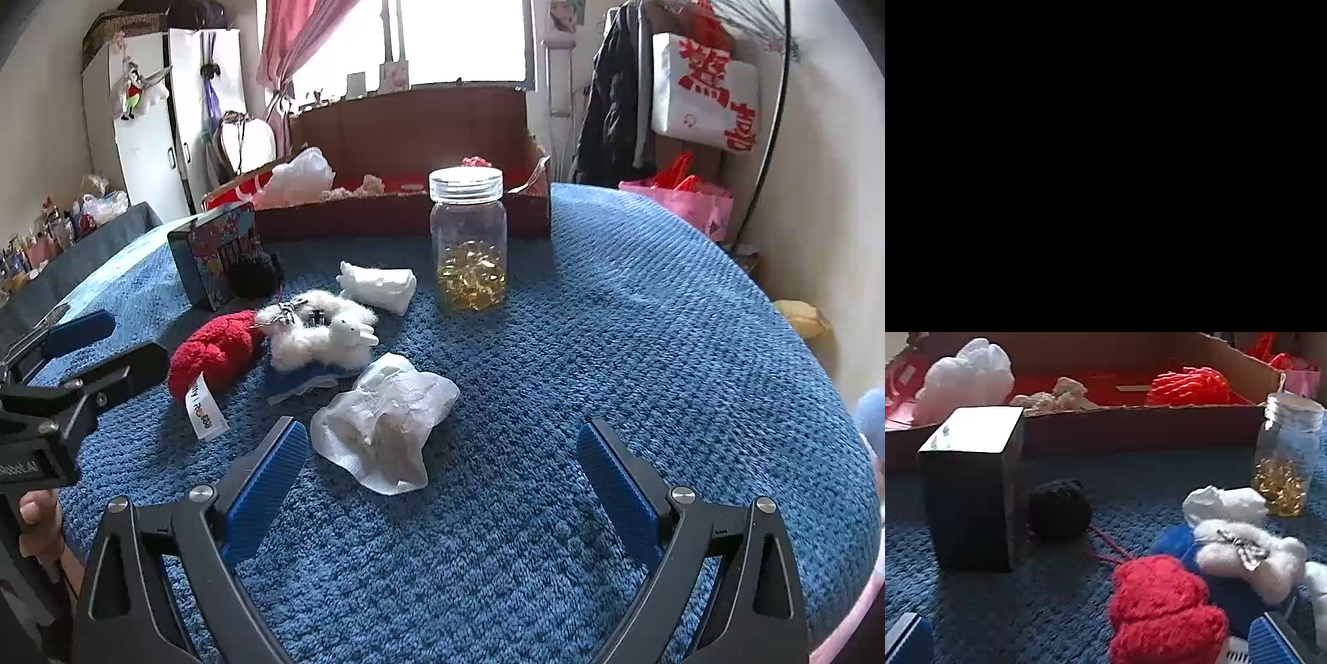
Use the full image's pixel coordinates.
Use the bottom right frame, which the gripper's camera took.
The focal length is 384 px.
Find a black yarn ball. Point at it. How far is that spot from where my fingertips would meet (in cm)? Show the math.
Where the fingertips would meet: at (1089, 605), depth ≈ 13.1 cm
Black yarn ball: at (1059, 510), depth ≈ 20.9 cm
Ahead = object depth - fingertip depth = 20.9 - 13.1 = 7.8 cm
Right of the fingertips ≈ -1.6 cm
Down from the fingertips ≈ -3.2 cm
Straight-line distance = √(ahead² + right² + down²) = √(7.8² + (-1.6)² + (-3.2)²) = 8.6 cm
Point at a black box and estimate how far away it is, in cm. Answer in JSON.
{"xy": [974, 488], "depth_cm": 16.8}
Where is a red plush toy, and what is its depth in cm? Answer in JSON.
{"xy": [1167, 625], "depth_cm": 13.3}
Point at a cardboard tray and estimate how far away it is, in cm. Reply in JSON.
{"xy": [1089, 435], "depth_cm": 28.8}
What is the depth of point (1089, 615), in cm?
17.2
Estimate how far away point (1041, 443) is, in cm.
28.4
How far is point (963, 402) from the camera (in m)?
0.305
